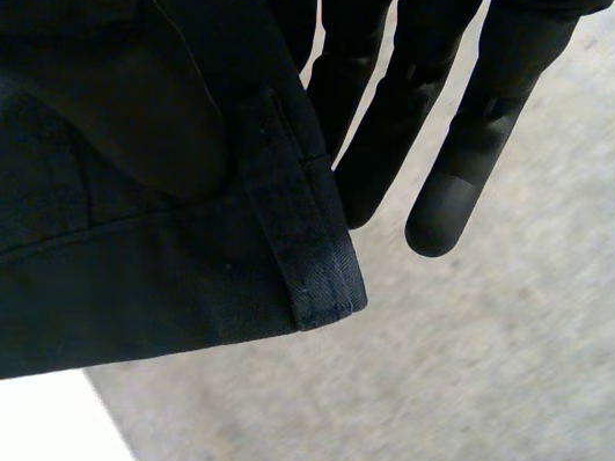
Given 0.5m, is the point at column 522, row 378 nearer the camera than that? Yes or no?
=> no
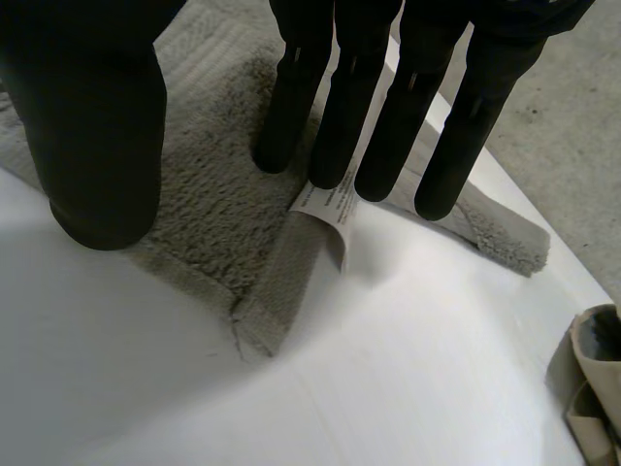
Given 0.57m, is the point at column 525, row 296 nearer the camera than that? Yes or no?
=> yes
